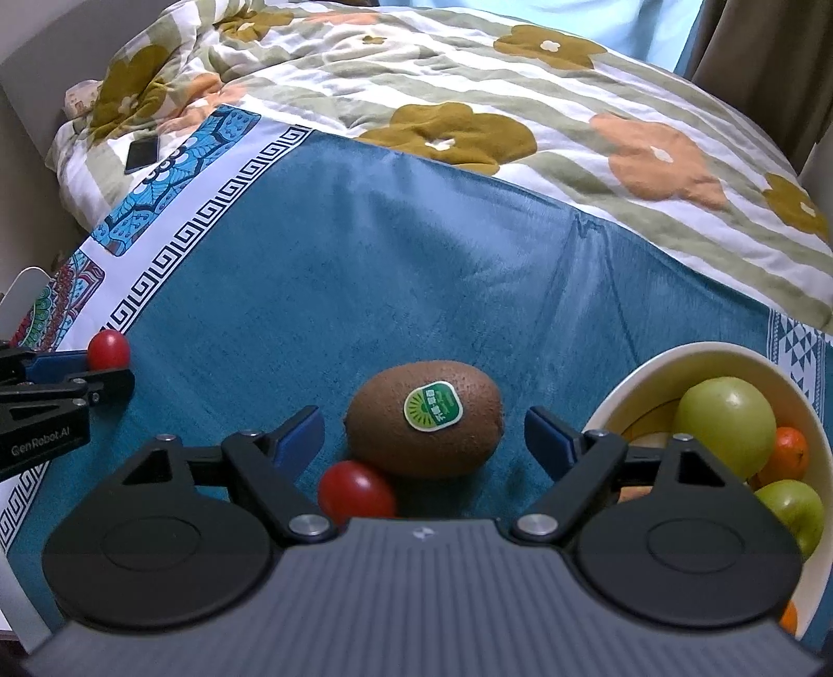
4.9 centimeters of clearance, enough for the brown kiwi at (425, 420)? Answer in JSON.

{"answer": false}

Could you figure out which of the flowered quilt at (521, 104) and the brown kiwi at (425, 420) is farther away? Answer in JSON.

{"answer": "flowered quilt"}

How far is the brown kiwi at (425, 420) located from the cream bowl at (651, 365) (centimeters)? Answer in JSON.

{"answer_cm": 10.3}

What distance is the cream bowl at (651, 365) from the camera at (centimeters)? Answer in JSON.

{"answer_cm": 15.1}

